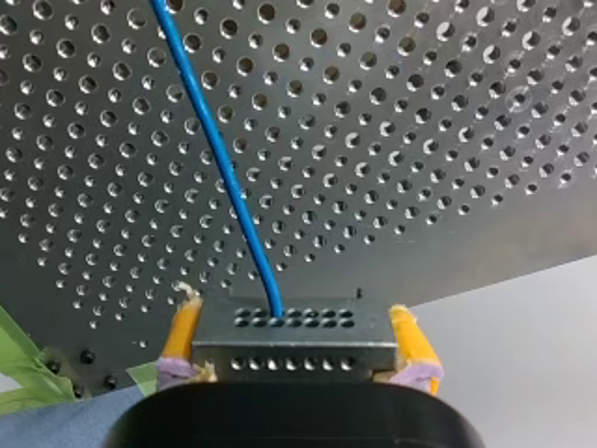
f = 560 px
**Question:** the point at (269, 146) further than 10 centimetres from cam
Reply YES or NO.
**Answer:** YES

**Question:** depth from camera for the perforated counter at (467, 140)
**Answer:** Approximately 32.4 centimetres.

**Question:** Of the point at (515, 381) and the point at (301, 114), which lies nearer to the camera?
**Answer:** The point at (301, 114), it seems.

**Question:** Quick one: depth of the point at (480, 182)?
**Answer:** Depth: 33.9 centimetres.

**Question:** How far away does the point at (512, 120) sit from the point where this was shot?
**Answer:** Somewhere near 31.7 centimetres.

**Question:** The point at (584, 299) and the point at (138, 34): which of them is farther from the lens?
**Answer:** The point at (584, 299) is the more distant one.

